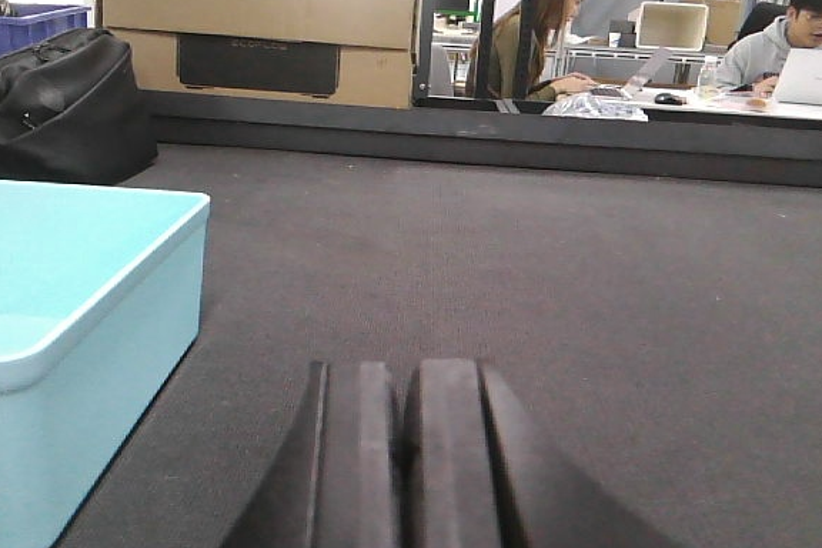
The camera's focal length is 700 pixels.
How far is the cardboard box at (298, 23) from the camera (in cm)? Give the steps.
True span ≈ 46.5 cm
Edge pixels: (102, 10), (416, 32)
Span in the image = √((416 − 102)² + (32 − 10)²) = 315 px
Distance = focal length × true span ÷ span in the image = 700 × 46.5 ÷ 315 = 103.3 cm
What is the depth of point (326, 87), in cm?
109.9
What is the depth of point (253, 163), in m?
1.00
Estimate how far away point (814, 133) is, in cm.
102.7
